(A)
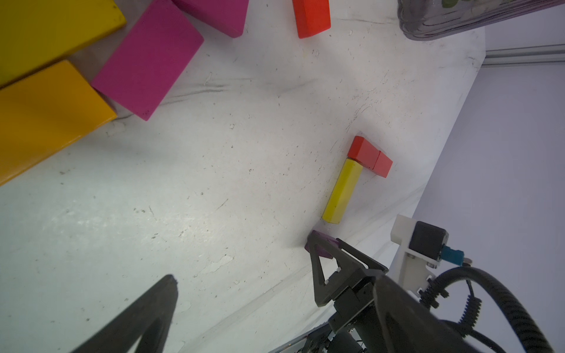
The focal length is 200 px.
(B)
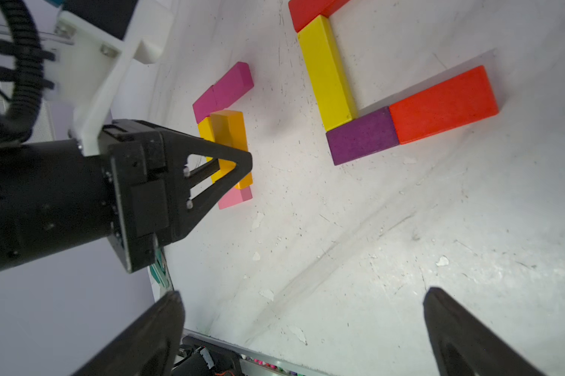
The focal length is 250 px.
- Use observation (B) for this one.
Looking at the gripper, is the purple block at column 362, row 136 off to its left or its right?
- right
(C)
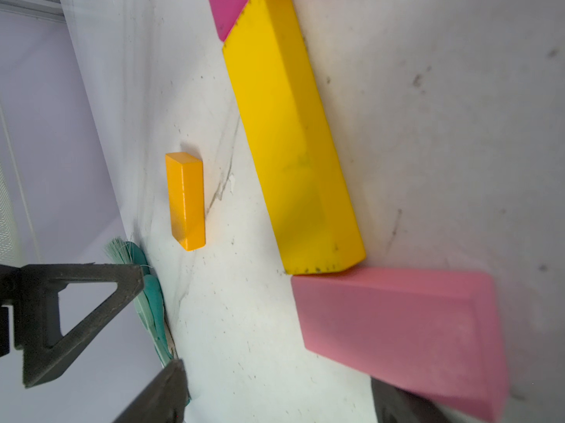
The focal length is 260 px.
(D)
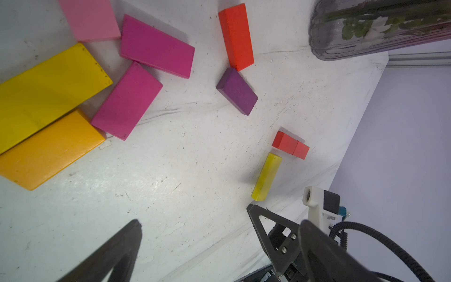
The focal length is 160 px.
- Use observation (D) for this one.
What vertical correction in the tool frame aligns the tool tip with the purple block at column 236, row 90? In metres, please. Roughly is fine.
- up 0.05m
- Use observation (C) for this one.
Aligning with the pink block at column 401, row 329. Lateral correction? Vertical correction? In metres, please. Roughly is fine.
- right 0.03m / up 0.03m
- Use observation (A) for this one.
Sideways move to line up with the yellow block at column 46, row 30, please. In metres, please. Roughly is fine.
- left 0.10m
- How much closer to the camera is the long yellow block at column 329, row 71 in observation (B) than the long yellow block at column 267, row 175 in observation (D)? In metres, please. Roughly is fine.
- 0.08m
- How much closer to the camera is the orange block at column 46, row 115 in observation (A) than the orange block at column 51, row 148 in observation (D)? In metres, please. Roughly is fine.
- 0.02m
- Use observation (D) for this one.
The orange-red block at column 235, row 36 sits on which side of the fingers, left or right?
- right
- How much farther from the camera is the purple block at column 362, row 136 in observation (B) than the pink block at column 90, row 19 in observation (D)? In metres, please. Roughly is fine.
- 0.10m
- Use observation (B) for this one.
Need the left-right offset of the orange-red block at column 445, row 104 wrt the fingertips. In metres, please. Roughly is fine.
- right 0.09m
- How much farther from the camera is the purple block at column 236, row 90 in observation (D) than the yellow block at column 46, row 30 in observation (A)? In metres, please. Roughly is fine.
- 0.11m
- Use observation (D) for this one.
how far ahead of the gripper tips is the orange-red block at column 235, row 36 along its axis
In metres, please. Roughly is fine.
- ~0.14m
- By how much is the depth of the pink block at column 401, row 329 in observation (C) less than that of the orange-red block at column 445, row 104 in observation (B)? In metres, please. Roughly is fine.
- 0.10m
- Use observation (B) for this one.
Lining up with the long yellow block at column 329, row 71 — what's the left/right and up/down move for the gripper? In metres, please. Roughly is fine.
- right 0.02m / up 0.05m
